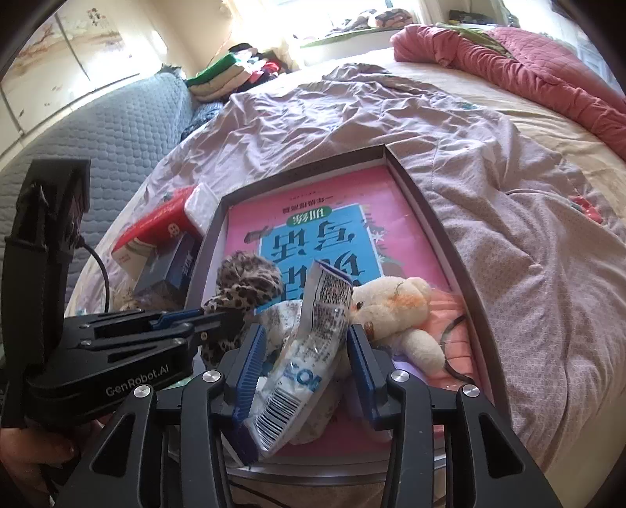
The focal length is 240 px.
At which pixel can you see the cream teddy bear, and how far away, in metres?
[391, 308], 0.126 metres

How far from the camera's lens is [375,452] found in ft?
0.366

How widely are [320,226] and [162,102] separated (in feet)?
5.110

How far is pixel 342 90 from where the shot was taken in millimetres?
532

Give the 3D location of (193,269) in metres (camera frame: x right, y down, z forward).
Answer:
(-0.117, 0.002, 0.228)

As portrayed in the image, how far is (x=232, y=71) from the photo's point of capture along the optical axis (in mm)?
1296

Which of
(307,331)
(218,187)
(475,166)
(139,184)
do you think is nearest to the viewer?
(307,331)

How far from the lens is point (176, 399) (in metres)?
0.065

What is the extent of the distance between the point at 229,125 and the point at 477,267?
2.307ft

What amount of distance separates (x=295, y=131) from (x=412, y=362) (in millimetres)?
478

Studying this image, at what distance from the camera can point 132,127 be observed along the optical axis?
81.5 cm

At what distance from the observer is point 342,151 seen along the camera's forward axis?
0.324 metres

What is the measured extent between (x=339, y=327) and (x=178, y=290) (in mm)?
171

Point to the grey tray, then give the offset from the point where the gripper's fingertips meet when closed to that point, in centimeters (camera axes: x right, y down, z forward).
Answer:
(438, 236), offset (10.0, -6.1, 4.0)

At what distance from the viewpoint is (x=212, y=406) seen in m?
0.064

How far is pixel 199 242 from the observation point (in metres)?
0.259

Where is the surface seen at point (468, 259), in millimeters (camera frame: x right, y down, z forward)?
(122, -6, 156)

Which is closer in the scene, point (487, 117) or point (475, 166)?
point (475, 166)

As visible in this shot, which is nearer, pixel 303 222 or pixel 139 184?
pixel 303 222

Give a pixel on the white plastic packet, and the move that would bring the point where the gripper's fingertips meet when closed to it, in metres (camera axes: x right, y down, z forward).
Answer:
[309,351], offset (-0.001, 0.004, -0.017)
